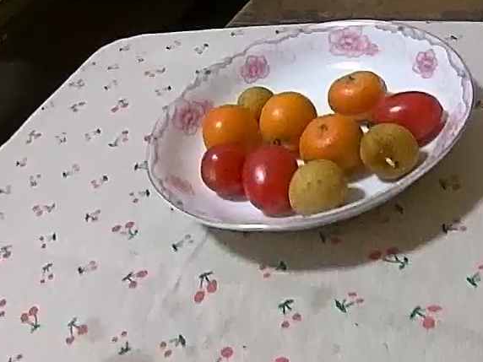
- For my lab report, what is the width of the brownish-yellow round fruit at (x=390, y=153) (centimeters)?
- 2.9 cm
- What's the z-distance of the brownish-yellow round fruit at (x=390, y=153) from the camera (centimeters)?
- 30.8 cm
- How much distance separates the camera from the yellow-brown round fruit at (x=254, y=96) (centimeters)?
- 37.2 cm
